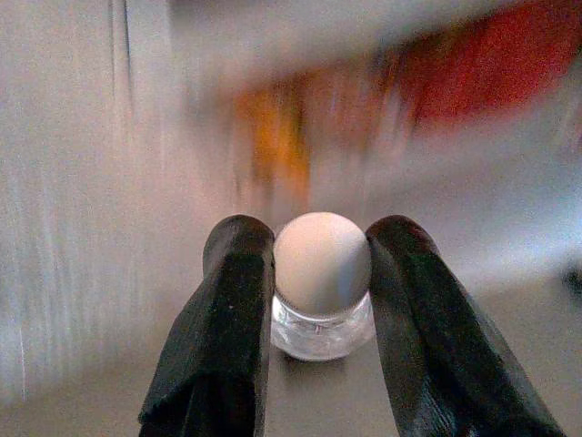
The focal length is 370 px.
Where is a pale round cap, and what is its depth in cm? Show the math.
Position in the image: (322, 250)
Edges: (319, 212), (326, 315)
Apparent size = sqrt((326 - 319)**2 + (315 - 212)**2) = 103 px
Actual size ~ 2.7 cm
Depth = focal length * actual size / apparent size = 370 * 2.7 / 103 = 9.7 cm
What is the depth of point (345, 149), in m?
0.391
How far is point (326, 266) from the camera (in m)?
0.095
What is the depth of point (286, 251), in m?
0.096
